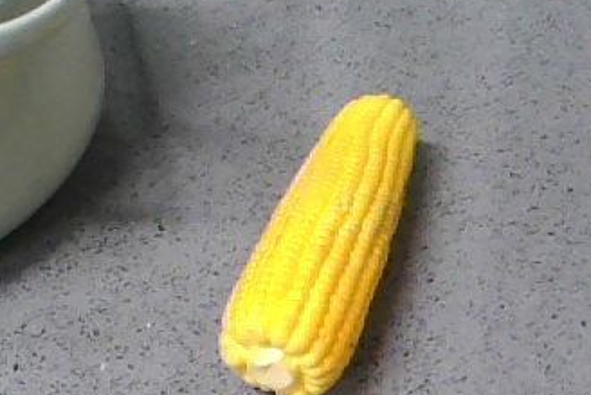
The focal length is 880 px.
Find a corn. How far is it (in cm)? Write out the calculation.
Location: (305, 289)
Opposite edges: (270, 220), (382, 265)
Span in the image = √((382 - 270)² + (265 - 220)²) = 121 px
Actual span ≈ 4.7 cm
Depth = focal length · actual span / span in the image = 880 · 4.7 / 121 = 34.2 cm
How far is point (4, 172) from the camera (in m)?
0.355
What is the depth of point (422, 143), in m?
0.440
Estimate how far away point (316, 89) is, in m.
0.477
